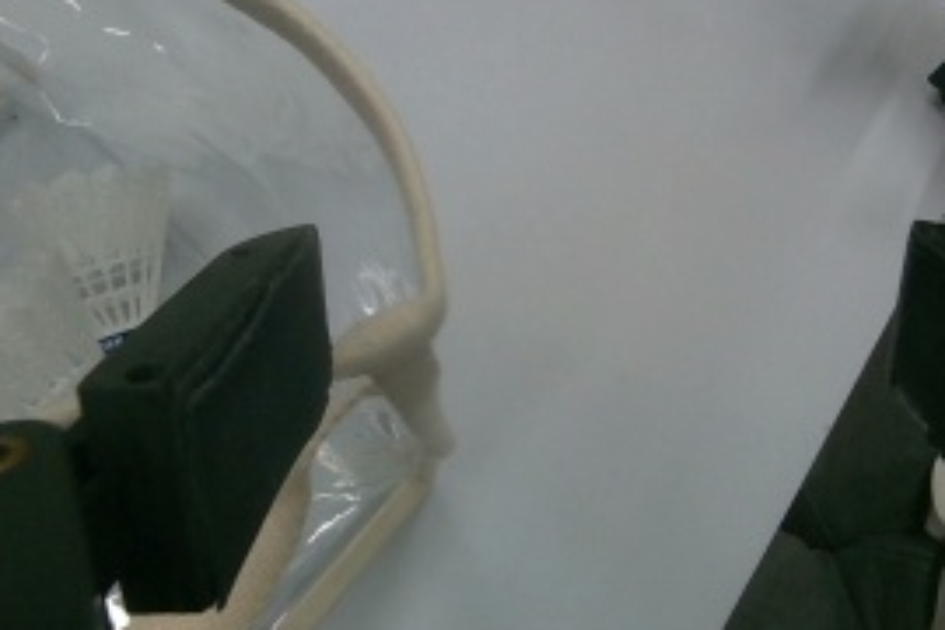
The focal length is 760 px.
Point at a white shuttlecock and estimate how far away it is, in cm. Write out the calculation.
Position in the image: (68, 225)
Edges: (68, 171), (159, 287)
Apparent size = sqrt((159 - 68)**2 + (287 - 171)**2) = 147 px
True size ~ 6.1 cm
Depth = focal length * true size / apparent size = 760 * 6.1 / 147 = 31.5 cm
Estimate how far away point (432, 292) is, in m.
0.116
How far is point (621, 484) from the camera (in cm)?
33.6
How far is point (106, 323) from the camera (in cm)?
28.7
